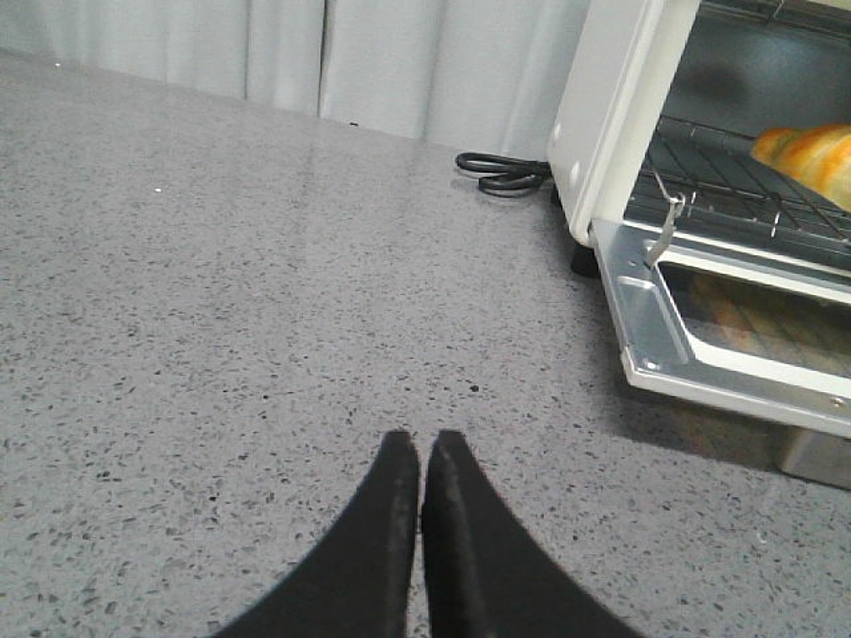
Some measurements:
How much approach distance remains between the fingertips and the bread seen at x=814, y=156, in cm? 28.6 cm.
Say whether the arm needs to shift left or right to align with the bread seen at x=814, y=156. Right.
